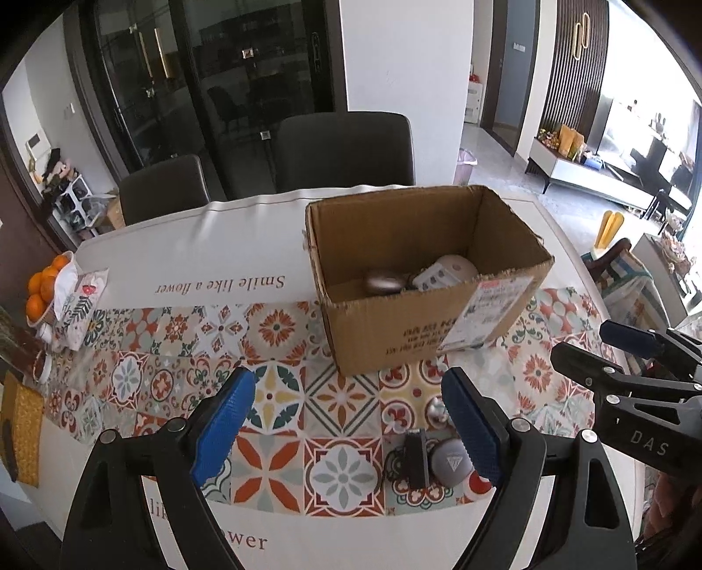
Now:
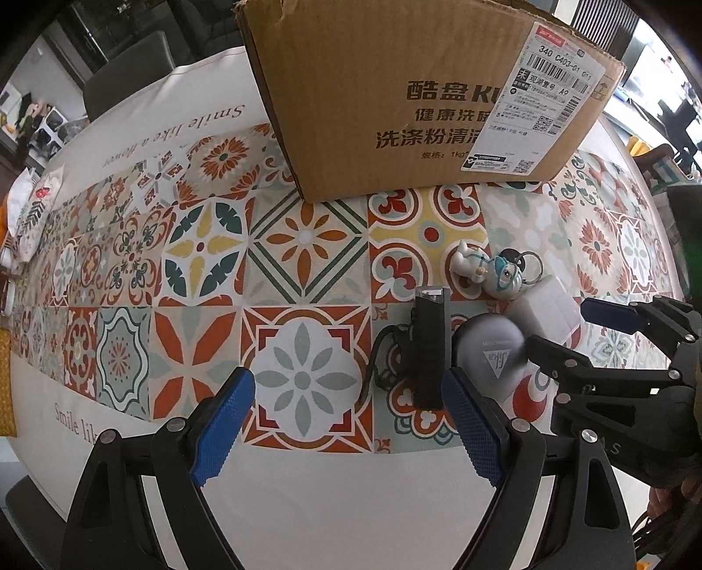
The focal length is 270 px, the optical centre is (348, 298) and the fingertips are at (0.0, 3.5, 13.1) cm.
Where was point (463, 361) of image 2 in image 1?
[435, 463]
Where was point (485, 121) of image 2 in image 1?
[449, 331]
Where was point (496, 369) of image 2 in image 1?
[453, 467]
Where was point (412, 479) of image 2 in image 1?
[408, 529]
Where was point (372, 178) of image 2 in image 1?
[382, 364]
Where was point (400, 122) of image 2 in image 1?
[399, 344]
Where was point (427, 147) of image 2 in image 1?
[414, 349]
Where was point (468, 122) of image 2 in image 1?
[438, 335]
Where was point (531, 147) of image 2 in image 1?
[482, 330]
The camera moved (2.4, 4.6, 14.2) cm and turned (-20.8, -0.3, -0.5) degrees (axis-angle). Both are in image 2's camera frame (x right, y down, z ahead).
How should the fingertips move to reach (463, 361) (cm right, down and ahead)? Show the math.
Same point in image 1: (435, 463)
Lens distortion: too large to triangulate
Estimated depth: about 14.1 cm
Right of the camera: about 6.6 cm
Down from the camera: about 3.6 cm
From the fingertips = (right, down, depth) - fingertips = (6.6, 3.6, 14.1) - (0.0, 3.5, 13.1) = (6.6, 0.1, 1.0) cm
Would closing now pinch that exact spot? no
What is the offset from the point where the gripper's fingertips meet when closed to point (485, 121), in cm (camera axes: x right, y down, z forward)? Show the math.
Same point in image 1: (449, 331)
Lens distortion: too large to triangulate
Estimated depth: about 12.1 cm
Right of the camera: about 8.3 cm
Down from the camera: about -10.7 cm
From the fingertips = (right, down, depth) - fingertips = (8.3, -10.7, 12.1) - (0.0, 3.5, 13.1) = (8.3, -14.2, -1.0) cm
Would closing now pinch that exact spot? no
